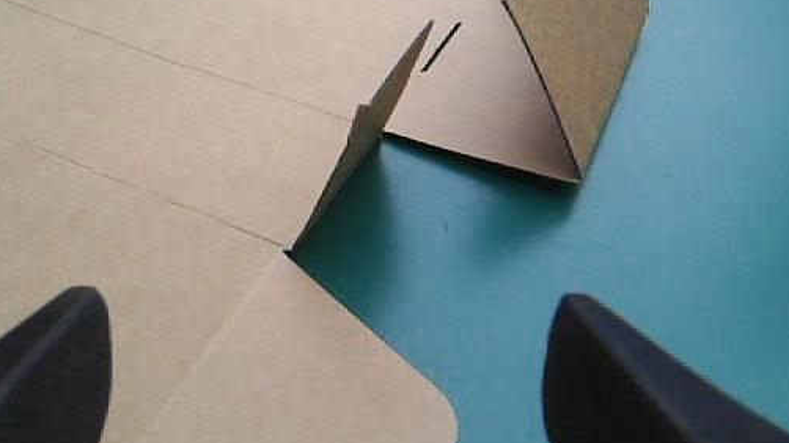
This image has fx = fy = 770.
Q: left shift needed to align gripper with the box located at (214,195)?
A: yes
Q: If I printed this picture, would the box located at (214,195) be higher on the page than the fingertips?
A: yes
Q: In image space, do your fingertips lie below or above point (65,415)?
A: above
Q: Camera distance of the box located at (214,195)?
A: 37.5cm
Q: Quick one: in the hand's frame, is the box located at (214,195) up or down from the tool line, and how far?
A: down: 8.4cm
